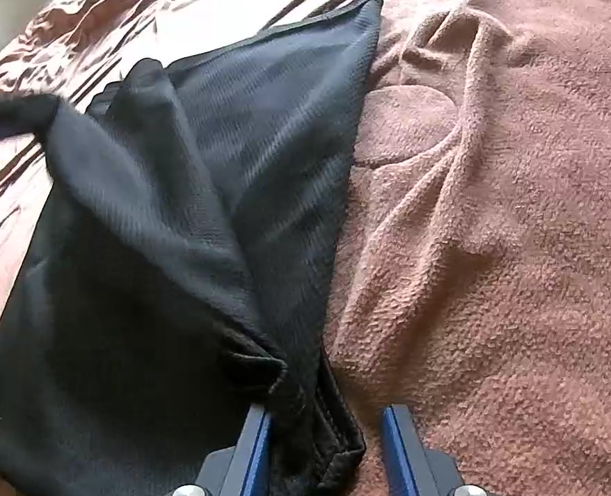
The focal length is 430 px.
Quick one: depth of the surface at (605, 136)? Reply in plain English.
It's roughly 0.115 metres from the lens.
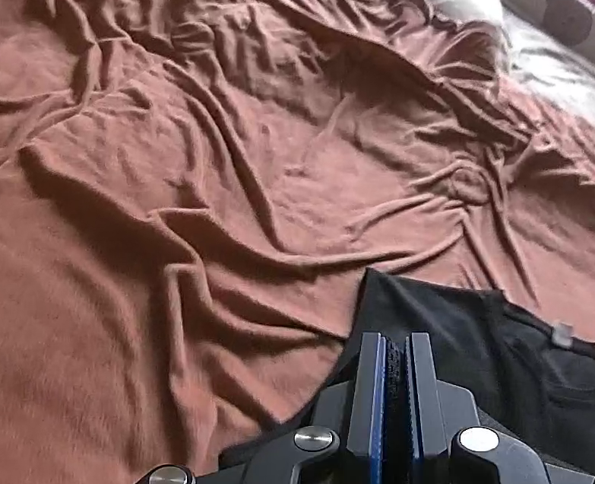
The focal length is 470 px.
Quick one: depth of the surface at (126, 431)? Reply in plain English.
It's roughly 0.237 metres from the lens.
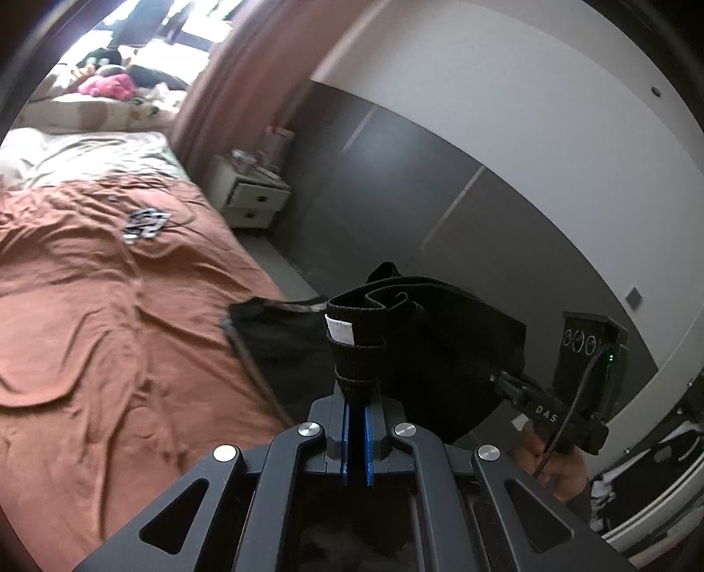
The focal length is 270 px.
Quick one: depth of the surface at (247, 375)? Reply in plain English.
It's roughly 0.457 metres from the lens.
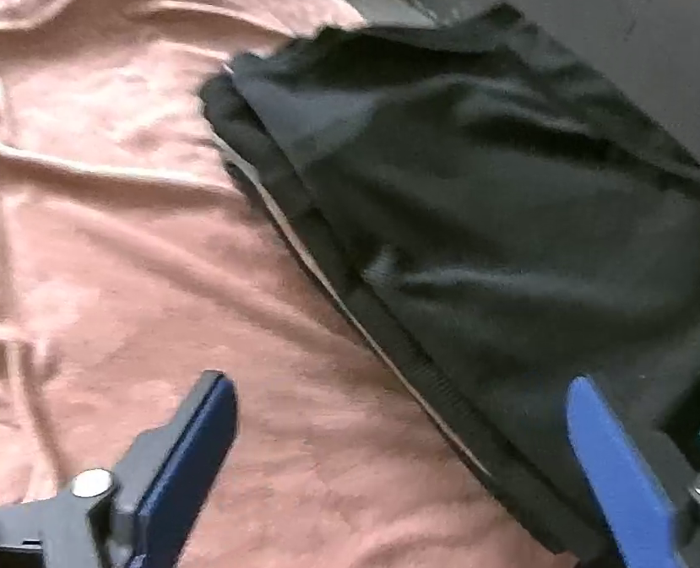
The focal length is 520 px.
Quick one: depth of the surface at (30, 489)? Reply in plain English.
It's roughly 0.217 metres from the lens.
